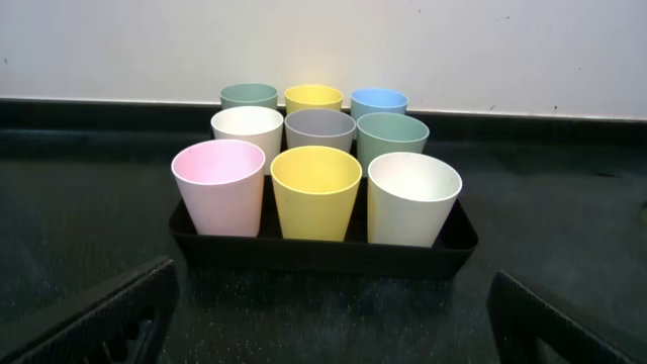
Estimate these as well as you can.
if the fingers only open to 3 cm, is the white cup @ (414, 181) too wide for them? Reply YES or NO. YES
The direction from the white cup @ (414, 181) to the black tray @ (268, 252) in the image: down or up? down
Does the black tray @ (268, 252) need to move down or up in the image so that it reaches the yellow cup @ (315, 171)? up
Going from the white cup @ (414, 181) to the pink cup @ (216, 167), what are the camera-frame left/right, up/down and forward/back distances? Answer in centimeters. left 18.2, up 1.3, forward 0.5
